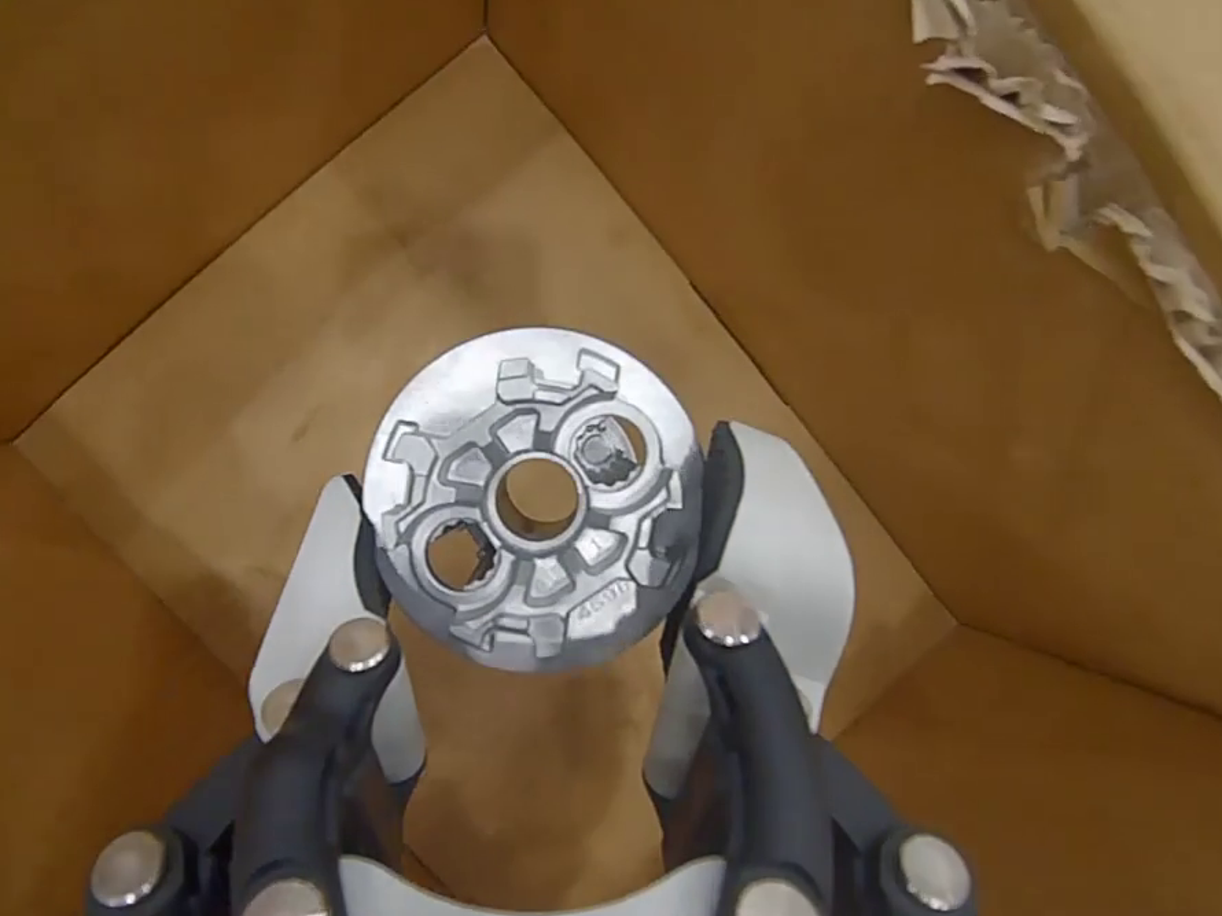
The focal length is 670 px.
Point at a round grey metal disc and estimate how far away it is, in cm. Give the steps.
Location: (566, 596)
Edge pixels: (532, 328), (532, 669)
Apparent size = 669 - 328 = 341 px
Physical size ≈ 5.7 cm
Distance from the camera = focal length * physical size / apparent size = 670 * 5.7 / 341 = 11.2 cm
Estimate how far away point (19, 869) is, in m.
0.125
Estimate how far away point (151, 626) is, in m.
0.213
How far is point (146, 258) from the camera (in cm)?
19.4
